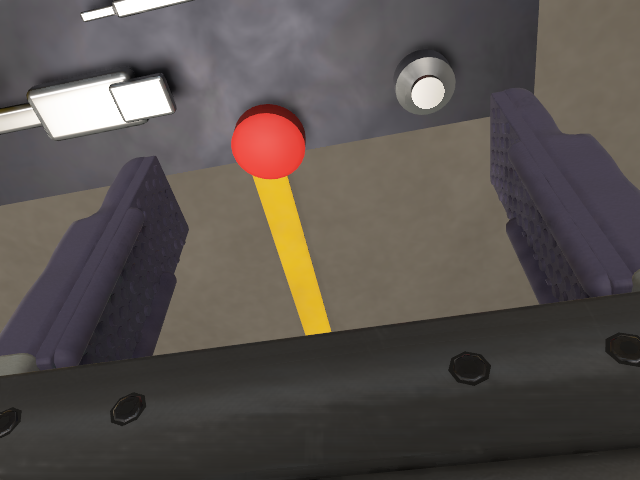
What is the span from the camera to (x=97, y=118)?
46.4cm

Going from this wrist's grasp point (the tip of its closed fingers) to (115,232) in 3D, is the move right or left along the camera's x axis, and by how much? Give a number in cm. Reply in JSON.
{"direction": "left", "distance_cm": 5.0}

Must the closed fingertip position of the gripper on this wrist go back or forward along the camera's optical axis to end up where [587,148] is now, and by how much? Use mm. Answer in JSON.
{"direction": "back", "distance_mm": 45}

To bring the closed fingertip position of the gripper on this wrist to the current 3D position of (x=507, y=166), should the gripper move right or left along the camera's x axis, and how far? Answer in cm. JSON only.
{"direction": "right", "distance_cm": 4.6}

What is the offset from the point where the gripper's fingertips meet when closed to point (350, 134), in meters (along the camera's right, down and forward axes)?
(0.028, -0.081, 0.346)

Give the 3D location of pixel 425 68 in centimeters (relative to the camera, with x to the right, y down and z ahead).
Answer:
(8.9, -14.5, 43.2)

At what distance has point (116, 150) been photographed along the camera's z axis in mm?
509

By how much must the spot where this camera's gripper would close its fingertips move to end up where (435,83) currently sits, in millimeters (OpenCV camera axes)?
(95, -110, 279)

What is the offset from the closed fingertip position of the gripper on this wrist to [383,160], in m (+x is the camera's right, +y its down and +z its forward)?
(0.182, -0.208, 1.330)

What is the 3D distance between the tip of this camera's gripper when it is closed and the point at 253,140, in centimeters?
33.7

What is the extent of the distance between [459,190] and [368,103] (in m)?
1.131

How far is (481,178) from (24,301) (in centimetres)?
152.5

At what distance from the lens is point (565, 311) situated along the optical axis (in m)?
0.064

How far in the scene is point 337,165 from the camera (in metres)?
1.492

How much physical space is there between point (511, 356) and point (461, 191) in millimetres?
1549

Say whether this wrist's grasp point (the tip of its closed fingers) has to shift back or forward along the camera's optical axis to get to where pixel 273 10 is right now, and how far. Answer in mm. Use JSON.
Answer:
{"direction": "forward", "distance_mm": 275}

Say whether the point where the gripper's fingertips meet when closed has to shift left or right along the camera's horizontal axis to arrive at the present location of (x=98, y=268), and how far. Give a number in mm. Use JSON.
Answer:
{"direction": "left", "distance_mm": 49}

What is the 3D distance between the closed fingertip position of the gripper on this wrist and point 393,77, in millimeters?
340

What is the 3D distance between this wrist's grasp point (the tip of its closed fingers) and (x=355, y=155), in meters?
1.342

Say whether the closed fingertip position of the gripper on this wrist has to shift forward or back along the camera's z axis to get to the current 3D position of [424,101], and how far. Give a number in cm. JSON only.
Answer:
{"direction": "forward", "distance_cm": 28.9}
